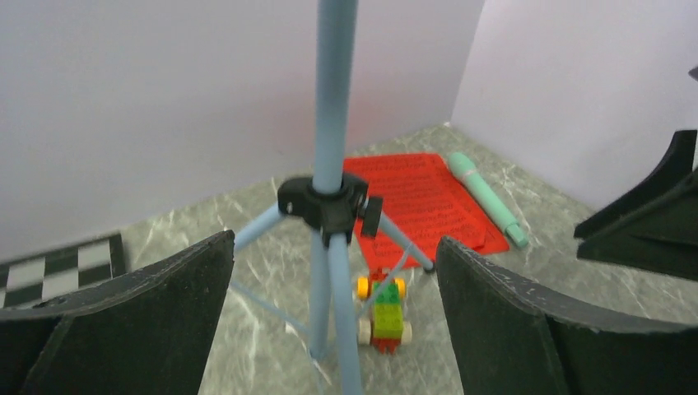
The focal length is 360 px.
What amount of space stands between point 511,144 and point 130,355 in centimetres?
85.7

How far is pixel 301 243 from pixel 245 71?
0.882ft

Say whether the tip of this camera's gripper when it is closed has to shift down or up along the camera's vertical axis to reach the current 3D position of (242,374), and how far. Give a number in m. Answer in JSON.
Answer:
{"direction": "down", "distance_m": 0.173}

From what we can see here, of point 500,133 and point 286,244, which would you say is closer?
point 286,244

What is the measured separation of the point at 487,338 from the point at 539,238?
0.58 meters

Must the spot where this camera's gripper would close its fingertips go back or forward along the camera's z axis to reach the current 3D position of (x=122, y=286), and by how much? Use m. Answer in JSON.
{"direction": "back", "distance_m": 0.061}

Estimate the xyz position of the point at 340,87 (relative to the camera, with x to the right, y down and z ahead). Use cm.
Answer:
(-0.4, -5.9, 18.7)

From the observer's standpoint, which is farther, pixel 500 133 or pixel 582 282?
pixel 500 133

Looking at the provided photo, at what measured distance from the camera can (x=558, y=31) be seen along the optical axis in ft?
2.17

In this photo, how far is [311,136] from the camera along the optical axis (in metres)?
0.67

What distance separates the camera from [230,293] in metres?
0.46

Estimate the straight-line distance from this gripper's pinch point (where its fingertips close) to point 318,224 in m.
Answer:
0.08

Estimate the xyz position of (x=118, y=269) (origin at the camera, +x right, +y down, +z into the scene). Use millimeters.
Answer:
(-294, 89, 452)

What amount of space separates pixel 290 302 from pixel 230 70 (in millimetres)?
334

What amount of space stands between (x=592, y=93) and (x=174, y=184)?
747mm

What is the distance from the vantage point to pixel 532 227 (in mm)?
619

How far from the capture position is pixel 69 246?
471 mm

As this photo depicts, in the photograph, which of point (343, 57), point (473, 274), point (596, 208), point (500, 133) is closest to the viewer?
point (473, 274)

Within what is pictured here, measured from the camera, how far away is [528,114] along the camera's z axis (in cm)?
75.5

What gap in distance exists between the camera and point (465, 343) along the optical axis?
0.11 meters

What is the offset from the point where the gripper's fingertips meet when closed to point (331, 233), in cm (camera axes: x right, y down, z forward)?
(-0.4, 0.3, 7.1)

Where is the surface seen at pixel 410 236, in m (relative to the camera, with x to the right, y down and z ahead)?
(0.100, 0.059, 0.571)

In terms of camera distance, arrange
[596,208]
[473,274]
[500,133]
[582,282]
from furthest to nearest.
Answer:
[500,133] → [596,208] → [582,282] → [473,274]

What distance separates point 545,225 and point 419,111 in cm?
36.9

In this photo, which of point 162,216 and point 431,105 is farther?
point 431,105

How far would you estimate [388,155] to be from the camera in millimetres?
756

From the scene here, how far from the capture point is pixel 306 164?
69.6 cm
